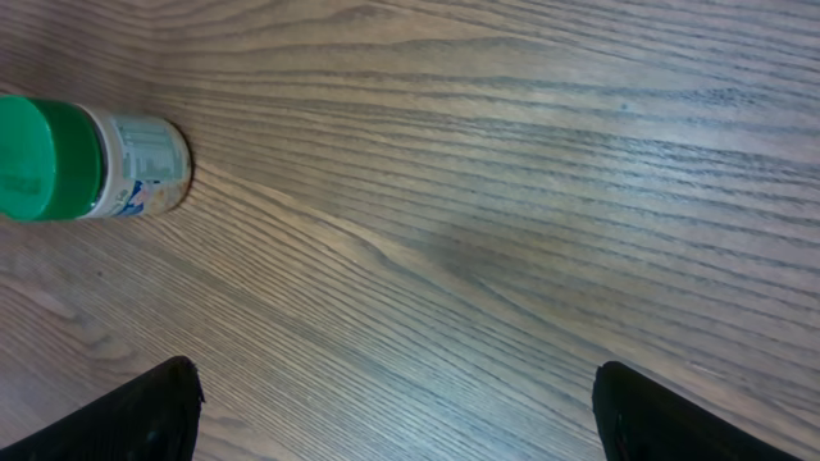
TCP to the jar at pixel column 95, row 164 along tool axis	14.3 cm
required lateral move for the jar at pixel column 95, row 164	left
